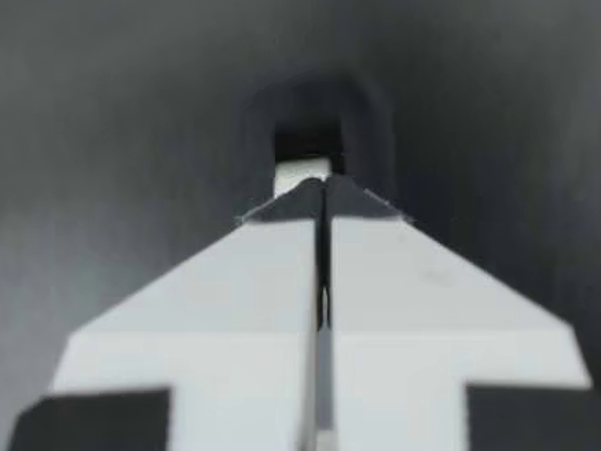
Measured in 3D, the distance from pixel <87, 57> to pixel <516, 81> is 0.188 m.
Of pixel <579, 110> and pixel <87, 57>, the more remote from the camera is pixel <87, 57>.
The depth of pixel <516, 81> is 0.351 m.
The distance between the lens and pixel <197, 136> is 0.366 m.
